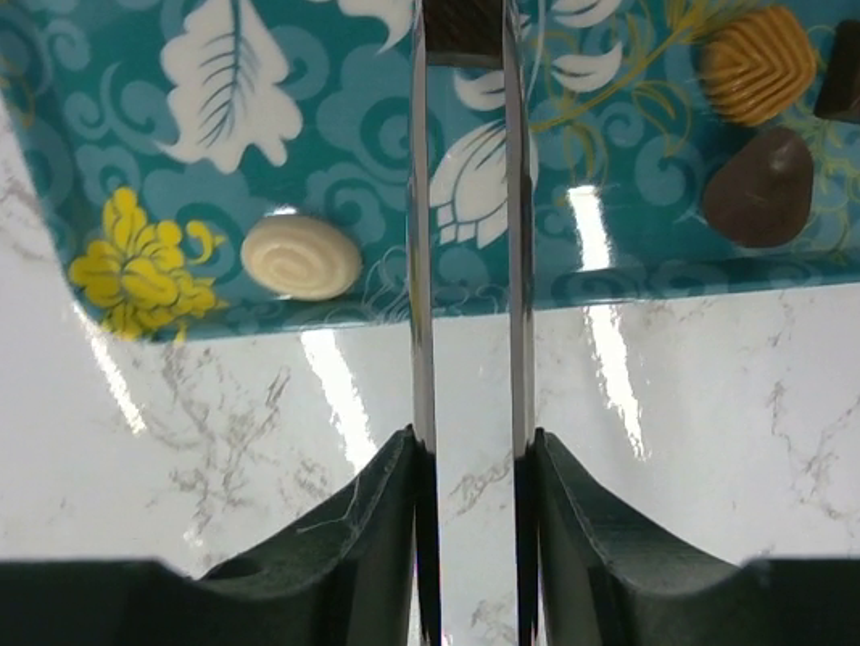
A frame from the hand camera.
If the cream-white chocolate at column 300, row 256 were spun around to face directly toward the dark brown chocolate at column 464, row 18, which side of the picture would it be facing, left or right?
Right.
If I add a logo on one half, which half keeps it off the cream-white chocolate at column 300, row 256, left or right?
Right.
